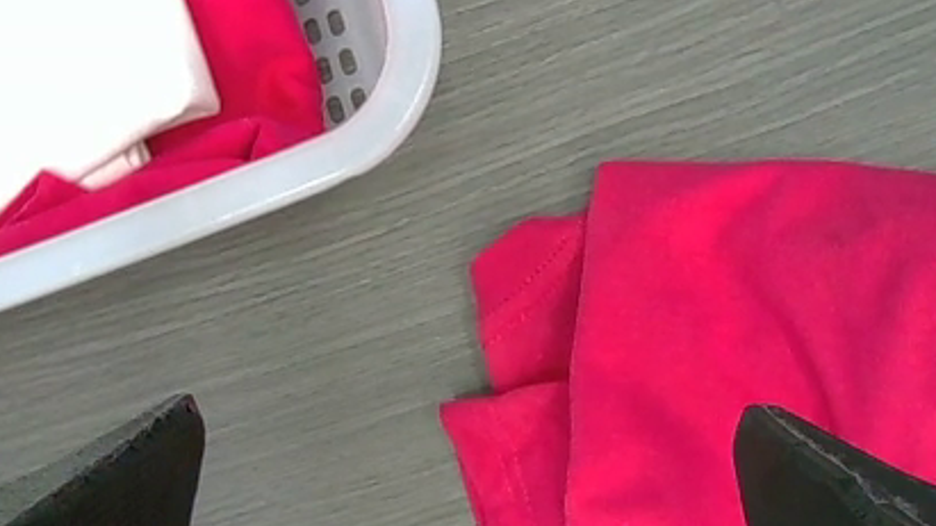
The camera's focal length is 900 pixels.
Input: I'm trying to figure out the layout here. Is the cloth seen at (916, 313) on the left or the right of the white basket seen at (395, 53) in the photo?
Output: right
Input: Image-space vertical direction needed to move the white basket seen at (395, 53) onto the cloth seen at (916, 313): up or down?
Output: down
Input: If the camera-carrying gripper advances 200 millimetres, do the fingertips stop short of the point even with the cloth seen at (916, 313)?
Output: no
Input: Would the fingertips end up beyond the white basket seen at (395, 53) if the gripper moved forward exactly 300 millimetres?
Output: yes
